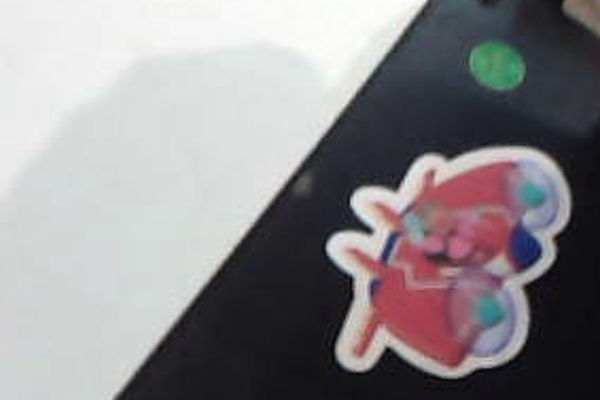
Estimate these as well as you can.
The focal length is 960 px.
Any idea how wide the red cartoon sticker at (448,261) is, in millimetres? 36
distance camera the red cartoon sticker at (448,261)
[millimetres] 151
